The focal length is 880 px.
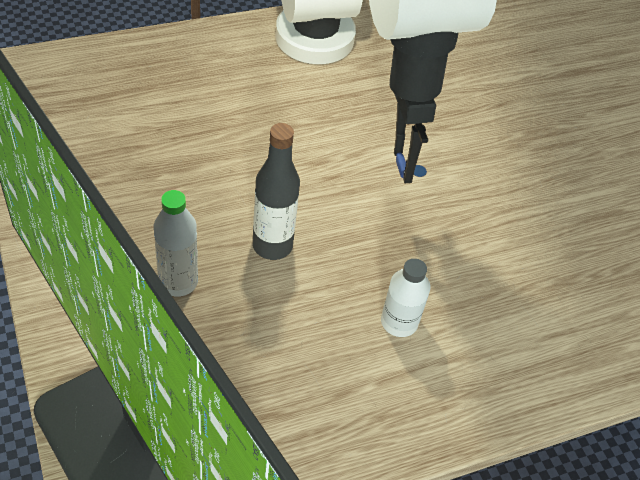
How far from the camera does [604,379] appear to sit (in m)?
1.197

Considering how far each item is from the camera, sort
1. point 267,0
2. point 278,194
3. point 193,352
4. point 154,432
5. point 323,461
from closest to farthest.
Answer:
point 193,352
point 154,432
point 323,461
point 278,194
point 267,0

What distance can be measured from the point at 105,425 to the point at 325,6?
77.9 centimetres

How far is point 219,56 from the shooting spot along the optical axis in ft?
5.037

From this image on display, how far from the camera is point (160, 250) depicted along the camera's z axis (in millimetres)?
1145

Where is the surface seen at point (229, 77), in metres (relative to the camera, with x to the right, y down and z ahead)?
(-0.155, -0.278, 1.504)

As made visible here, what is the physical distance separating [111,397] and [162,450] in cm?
22.8

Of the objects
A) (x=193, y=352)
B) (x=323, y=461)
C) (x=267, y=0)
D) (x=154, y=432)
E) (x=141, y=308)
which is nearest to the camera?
(x=193, y=352)

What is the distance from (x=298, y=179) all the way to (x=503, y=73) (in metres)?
0.581

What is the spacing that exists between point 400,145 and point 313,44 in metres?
0.382

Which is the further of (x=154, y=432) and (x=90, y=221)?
(x=154, y=432)

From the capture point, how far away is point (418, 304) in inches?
45.30

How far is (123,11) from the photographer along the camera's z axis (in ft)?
9.338

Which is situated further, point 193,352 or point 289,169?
point 289,169

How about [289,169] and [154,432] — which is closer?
[154,432]

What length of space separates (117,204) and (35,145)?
1.679 ft

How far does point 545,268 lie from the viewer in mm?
1308

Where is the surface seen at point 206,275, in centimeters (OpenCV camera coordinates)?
(-16.1, 5.0, 124.3)

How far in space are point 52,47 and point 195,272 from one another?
1.856 feet

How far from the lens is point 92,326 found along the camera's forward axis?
37.17 inches

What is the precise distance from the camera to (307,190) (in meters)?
1.360

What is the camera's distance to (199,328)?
3.896 ft

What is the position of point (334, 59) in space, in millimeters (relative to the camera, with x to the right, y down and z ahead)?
(26, -318, 1544)
